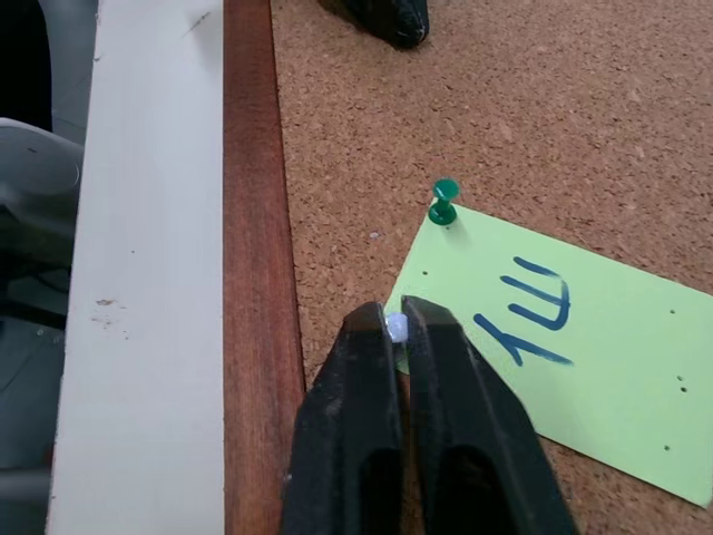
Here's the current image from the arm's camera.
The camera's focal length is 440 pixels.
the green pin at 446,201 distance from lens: 11.5 cm
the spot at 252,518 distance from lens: 8.5 cm
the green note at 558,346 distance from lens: 10.3 cm
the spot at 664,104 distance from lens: 14.2 cm
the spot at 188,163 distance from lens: 13.4 cm
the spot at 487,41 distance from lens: 15.8 cm
